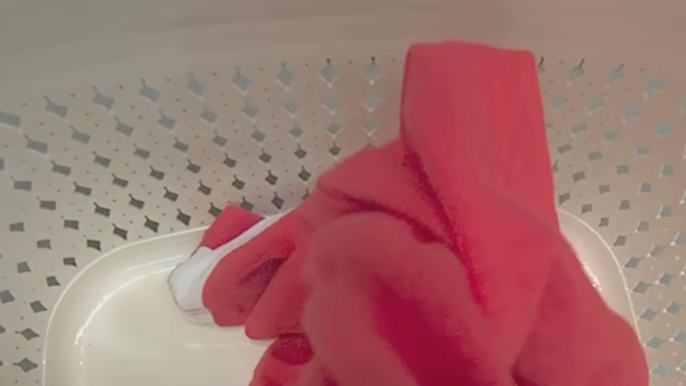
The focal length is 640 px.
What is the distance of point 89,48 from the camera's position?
6.26 inches

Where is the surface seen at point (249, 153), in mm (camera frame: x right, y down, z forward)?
(-29, -12, 214)

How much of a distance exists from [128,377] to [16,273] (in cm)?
5.3

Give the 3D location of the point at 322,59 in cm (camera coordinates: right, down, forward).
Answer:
(-0.5, -3.4, 17.5)

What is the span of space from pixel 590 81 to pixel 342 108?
7.3 cm

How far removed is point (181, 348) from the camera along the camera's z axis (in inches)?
9.67

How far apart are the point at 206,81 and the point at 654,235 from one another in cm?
14.8

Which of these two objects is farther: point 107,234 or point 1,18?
point 107,234

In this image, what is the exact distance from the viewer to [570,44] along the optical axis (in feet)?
0.546

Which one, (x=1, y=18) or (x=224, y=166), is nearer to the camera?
(x=1, y=18)

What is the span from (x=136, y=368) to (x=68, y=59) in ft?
0.422

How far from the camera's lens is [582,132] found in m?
0.200

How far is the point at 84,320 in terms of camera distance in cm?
24.9

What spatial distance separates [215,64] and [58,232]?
3.72 inches

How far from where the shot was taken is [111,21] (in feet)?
0.501

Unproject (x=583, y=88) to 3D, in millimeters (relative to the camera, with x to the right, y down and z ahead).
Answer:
(70, -30, 181)

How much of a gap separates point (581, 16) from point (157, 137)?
0.123 m

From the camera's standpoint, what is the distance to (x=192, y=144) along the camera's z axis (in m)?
0.204

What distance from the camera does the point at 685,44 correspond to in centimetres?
15.2

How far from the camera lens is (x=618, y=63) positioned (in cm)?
16.7
